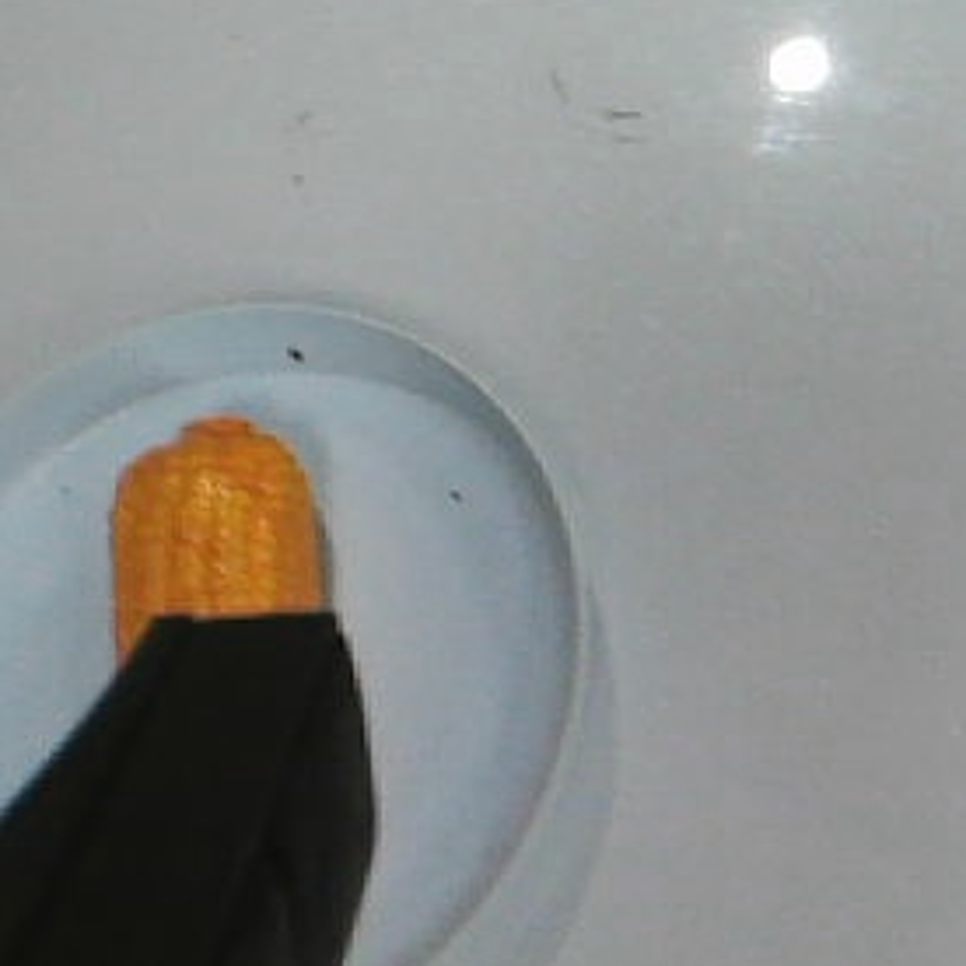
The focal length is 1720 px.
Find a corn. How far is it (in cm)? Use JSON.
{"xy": [215, 526], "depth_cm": 40.0}
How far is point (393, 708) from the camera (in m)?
0.42
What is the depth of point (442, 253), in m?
0.46
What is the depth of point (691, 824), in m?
0.40
